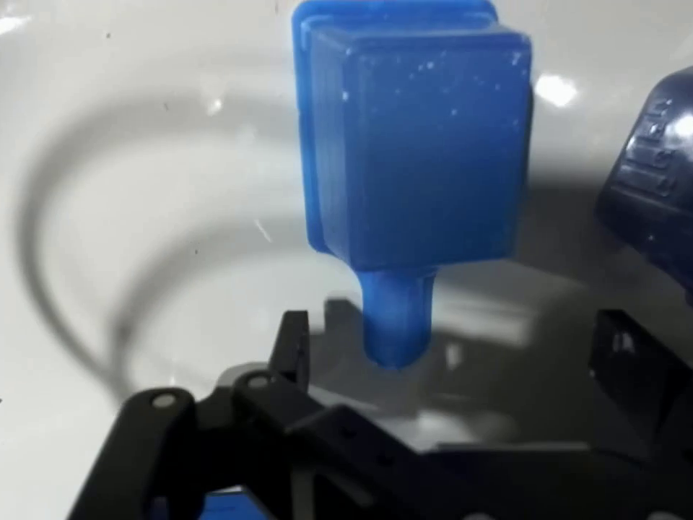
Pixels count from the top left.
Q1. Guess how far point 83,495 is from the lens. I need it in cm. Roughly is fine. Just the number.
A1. 8

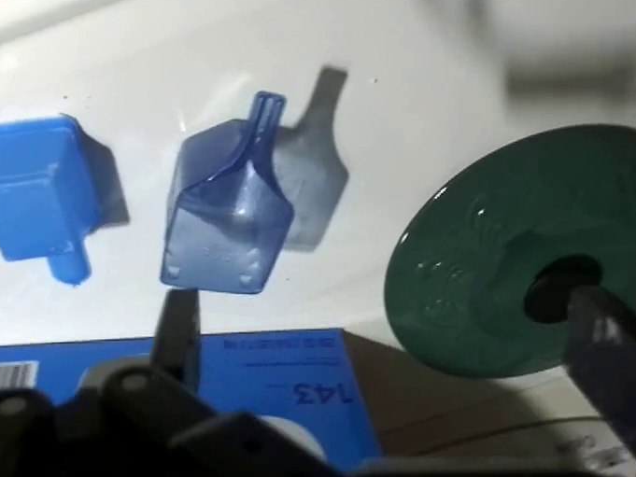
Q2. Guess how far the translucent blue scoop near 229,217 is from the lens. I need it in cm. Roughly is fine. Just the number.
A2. 37

